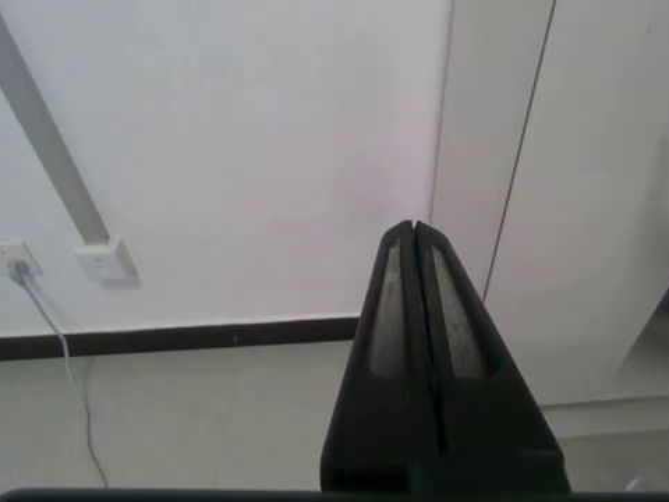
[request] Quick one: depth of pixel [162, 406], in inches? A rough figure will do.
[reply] 28 inches.
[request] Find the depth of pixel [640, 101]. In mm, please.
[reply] 304 millimeters.
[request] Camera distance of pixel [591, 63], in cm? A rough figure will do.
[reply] 28 centimeters.
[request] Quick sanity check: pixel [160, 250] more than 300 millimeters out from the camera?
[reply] Yes.
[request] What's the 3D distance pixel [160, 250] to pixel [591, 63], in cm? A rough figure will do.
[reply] 57 centimeters.
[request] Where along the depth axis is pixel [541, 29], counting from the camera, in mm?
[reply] 271 millimeters.
